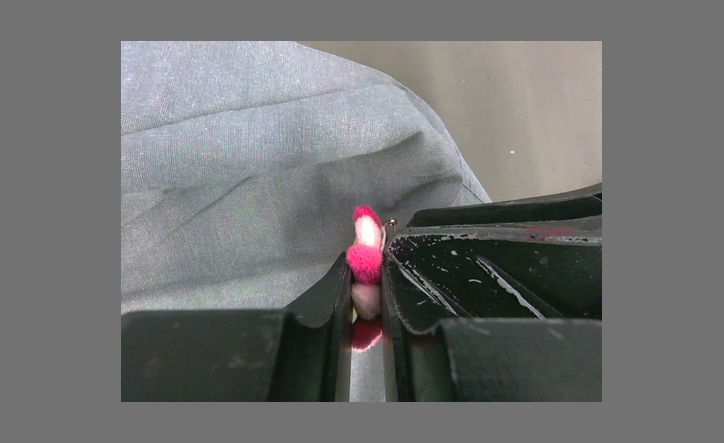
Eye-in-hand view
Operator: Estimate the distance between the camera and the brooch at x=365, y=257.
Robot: About 0.12 meters.
